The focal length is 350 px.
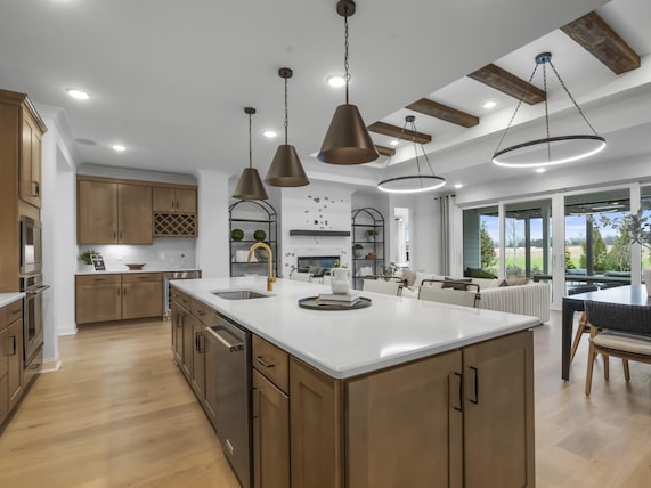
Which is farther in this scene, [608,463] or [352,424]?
[608,463]

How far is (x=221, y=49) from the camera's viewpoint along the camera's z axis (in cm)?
252

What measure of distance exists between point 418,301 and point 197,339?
152 cm

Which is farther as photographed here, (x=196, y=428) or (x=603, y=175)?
(x=603, y=175)

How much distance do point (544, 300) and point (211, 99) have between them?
513 centimetres

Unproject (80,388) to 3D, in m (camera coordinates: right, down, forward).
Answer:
(-2.12, 1.25, 3.10)

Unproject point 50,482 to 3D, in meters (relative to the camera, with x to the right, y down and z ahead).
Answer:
(-1.42, 1.24, 1.87)

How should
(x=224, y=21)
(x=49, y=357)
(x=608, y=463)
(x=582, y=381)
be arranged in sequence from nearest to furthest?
(x=608, y=463)
(x=224, y=21)
(x=582, y=381)
(x=49, y=357)

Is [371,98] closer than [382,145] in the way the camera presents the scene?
Yes

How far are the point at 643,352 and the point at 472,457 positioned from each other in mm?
2007

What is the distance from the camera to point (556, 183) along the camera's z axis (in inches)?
239

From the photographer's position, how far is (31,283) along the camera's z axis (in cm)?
302

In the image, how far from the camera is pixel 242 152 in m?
5.11

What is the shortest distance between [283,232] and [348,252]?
163 cm

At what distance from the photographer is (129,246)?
20.1 ft

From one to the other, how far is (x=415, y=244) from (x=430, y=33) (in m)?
6.82

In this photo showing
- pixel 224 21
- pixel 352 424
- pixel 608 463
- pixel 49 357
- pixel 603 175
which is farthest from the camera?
pixel 603 175

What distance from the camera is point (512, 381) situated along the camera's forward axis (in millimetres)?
1459

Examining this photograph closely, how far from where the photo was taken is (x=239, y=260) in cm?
657

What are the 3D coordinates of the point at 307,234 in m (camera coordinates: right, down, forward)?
(-0.36, -0.20, 7.07)

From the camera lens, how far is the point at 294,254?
7.04 m

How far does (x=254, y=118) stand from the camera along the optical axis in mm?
3829

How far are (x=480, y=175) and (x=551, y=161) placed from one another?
290cm
